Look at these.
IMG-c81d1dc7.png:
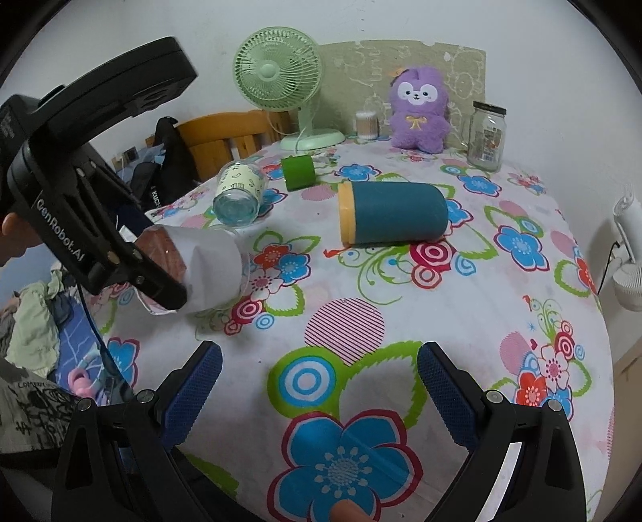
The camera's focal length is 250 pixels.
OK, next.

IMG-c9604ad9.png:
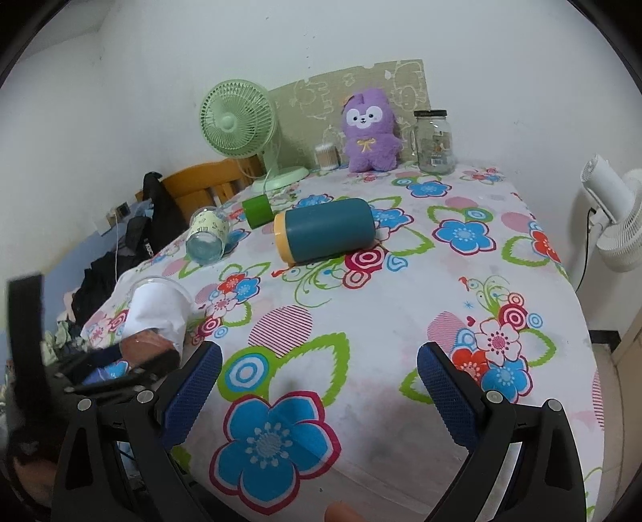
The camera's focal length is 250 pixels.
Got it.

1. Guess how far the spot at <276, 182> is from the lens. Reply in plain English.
The distance between the camera and the spot at <276, 182> comes out to 0.623 meters.
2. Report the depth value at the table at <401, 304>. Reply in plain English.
The depth of the table at <401, 304> is 0.203 meters.
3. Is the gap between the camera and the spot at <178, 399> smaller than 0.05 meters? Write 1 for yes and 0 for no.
0
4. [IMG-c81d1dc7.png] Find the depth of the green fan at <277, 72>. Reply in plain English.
The z-distance from the camera to the green fan at <277, 72> is 0.381 meters.
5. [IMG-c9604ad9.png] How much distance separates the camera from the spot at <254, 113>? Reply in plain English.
Seen from the camera, the spot at <254, 113> lies at a depth of 0.469 meters.
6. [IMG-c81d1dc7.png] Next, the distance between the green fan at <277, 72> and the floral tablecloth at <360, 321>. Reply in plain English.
The direct distance between the green fan at <277, 72> and the floral tablecloth at <360, 321> works out to 0.512 meters.
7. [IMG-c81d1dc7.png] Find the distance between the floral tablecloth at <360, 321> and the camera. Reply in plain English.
The depth of the floral tablecloth at <360, 321> is 0.186 meters.
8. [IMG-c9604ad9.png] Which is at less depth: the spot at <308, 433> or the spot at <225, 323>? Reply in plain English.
Between the spot at <308, 433> and the spot at <225, 323>, the one closer to the camera is the spot at <308, 433>.
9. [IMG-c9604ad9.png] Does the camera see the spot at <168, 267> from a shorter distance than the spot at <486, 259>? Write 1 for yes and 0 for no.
0
